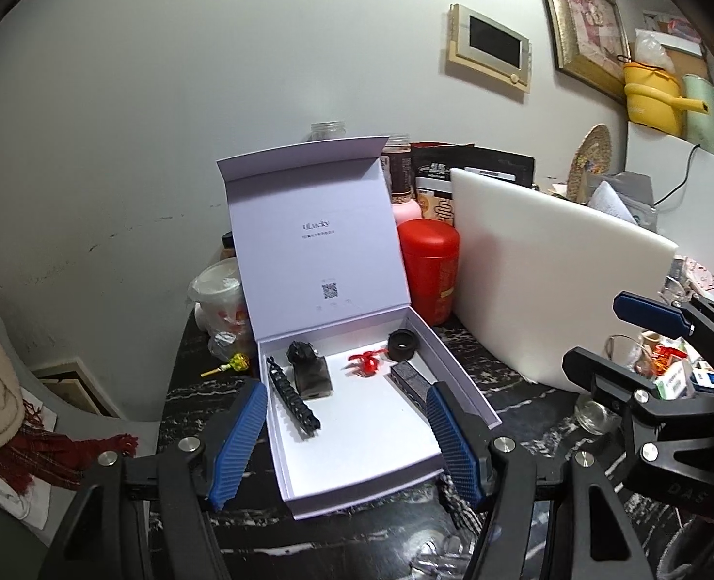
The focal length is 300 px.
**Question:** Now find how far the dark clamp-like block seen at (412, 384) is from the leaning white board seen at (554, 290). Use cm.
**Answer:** approx. 21 cm

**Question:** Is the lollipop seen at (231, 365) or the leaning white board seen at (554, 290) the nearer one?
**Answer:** the leaning white board

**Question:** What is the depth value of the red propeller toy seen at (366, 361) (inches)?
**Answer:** approx. 15 in

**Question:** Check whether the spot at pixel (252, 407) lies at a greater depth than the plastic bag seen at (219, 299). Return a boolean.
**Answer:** false

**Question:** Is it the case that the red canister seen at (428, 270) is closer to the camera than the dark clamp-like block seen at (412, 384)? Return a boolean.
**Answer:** false

